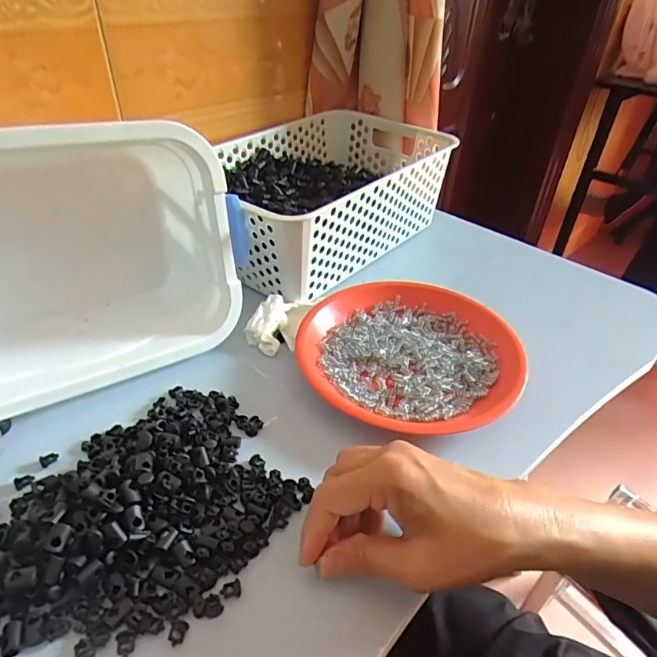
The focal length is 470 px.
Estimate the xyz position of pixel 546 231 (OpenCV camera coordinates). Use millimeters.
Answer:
(834, -369, 1812)

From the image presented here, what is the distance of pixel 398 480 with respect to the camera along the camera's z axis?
10.03 inches

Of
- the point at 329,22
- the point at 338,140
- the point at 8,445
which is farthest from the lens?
the point at 338,140

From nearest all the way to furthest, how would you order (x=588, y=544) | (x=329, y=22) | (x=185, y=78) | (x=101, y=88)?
(x=588, y=544) < (x=101, y=88) < (x=185, y=78) < (x=329, y=22)

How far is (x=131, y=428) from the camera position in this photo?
0.36m

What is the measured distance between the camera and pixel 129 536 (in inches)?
11.04

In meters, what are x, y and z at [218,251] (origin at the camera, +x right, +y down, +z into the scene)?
(-0.098, -0.068, 0.419)

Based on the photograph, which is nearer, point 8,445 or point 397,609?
point 397,609

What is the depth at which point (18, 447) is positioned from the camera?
343mm

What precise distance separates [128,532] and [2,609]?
0.07 meters

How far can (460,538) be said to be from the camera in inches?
9.67

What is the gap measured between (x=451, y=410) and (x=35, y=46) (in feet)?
1.52

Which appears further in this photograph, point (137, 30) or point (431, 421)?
point (137, 30)

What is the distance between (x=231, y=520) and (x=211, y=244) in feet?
0.77

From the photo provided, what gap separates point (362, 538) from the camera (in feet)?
0.90

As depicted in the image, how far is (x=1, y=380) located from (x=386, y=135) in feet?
1.69

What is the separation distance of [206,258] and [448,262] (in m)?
0.31

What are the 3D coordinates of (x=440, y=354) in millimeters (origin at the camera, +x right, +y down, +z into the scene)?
(102, 23, 432)

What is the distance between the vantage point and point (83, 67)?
434 mm

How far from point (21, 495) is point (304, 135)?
0.52 meters

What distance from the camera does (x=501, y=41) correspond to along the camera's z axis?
1.25m

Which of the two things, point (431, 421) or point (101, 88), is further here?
point (101, 88)

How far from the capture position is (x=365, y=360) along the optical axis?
42.6 cm
